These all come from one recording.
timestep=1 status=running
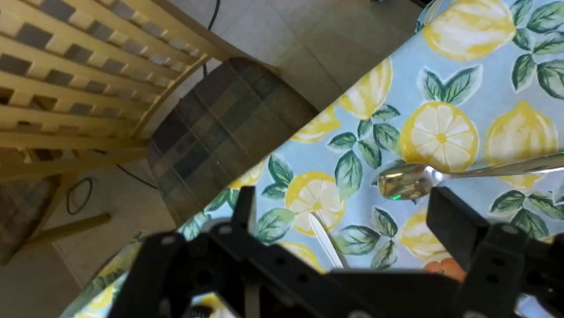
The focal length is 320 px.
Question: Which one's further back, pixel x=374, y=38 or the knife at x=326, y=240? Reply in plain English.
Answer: Between pixel x=374, y=38 and the knife at x=326, y=240, the greater distance from the camera belongs to pixel x=374, y=38.

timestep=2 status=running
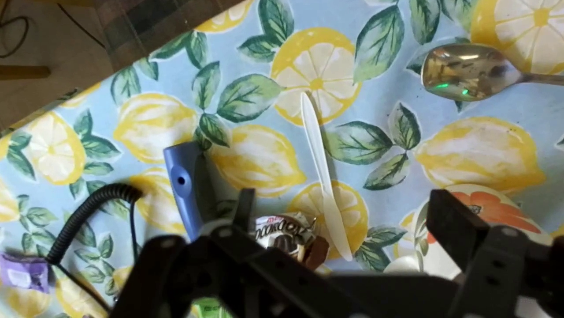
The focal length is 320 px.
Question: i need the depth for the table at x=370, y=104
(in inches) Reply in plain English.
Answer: The distance from the camera to the table at x=370, y=104 comes out to 9.9 in.

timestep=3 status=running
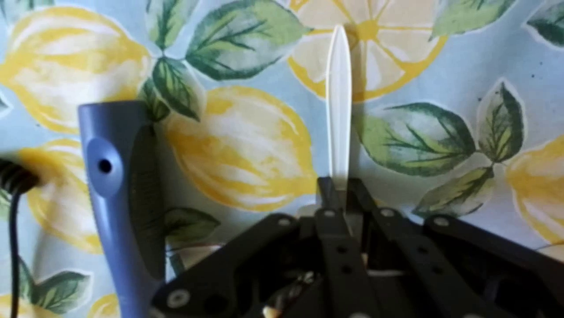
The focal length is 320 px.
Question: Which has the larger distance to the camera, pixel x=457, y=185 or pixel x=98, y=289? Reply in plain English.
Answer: Between pixel x=457, y=185 and pixel x=98, y=289, the more distant from the lens is pixel x=98, y=289.

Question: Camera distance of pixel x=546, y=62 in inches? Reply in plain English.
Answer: In this image, the depth of pixel x=546, y=62 is roughly 5.7 in.

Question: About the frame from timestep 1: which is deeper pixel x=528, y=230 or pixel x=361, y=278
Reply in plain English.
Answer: When pixel x=528, y=230 and pixel x=361, y=278 are compared by camera distance, the farther is pixel x=528, y=230.

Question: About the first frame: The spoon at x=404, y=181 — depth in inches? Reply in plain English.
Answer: Looking through the camera, the spoon at x=404, y=181 is about 13.1 in away.

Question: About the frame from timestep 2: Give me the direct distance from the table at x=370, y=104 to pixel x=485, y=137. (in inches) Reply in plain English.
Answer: distance from the table at x=370, y=104 to pixel x=485, y=137 is roughly 3.4 in

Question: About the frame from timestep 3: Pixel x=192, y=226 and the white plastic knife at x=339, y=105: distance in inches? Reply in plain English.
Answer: Going straight from pixel x=192, y=226 to the white plastic knife at x=339, y=105 covers 4.3 in.

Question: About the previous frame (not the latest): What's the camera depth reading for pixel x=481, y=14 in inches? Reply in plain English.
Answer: From where the picture was taken, pixel x=481, y=14 is about 8.8 in away.

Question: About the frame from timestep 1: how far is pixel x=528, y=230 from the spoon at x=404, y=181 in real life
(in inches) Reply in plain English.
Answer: From the spoon at x=404, y=181 to pixel x=528, y=230 it is 5.2 in.

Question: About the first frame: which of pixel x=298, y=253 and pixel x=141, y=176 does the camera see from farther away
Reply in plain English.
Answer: Between pixel x=298, y=253 and pixel x=141, y=176, the one lying at greater depth is pixel x=141, y=176.

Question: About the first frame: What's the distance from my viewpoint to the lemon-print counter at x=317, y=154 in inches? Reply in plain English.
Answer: The lemon-print counter at x=317, y=154 appears at a camera distance of 15.1 in.

